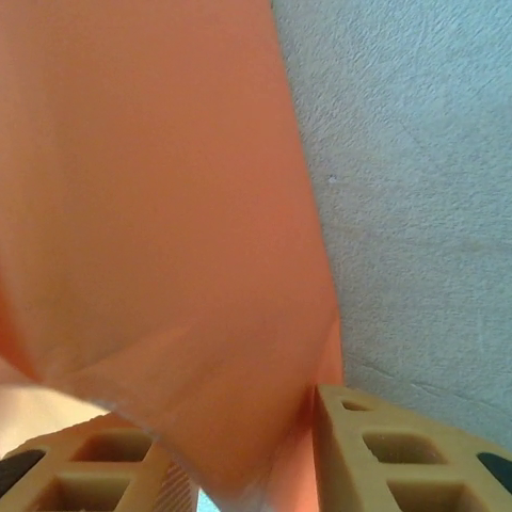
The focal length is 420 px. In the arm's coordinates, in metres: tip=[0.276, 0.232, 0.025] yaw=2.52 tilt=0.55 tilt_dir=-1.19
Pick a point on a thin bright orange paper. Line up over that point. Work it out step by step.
Thin bright orange paper: pixel (171, 114)
Where the gripper would land: (260, 404)
Error right in the image ≈ -0.002 m
Error up in the image ≈ 0.060 m
Image right, in the arm's axes = (cos(yaw), sin(yaw)) = (cos(2.52), sin(2.52)) = (-0.813, 0.582)
Image up, in the arm's axes = (-sin(yaw), cos(yaw)) = (-0.582, -0.813)
Move = error right × image right + error up × image up = -0.002 × (-0.813, 0.582) + 0.060 × (-0.582, -0.813) = (-0.033, -0.050) m
Target = tip + move = (0.276, 0.232) + (-0.033, -0.050) = (0.243, 0.182) m
Length of the move = √((-0.033)² + (-0.050)²) = 0.060 m
Already lined up (within 0.02 m)? 0.060 ≥ 0.02, so no
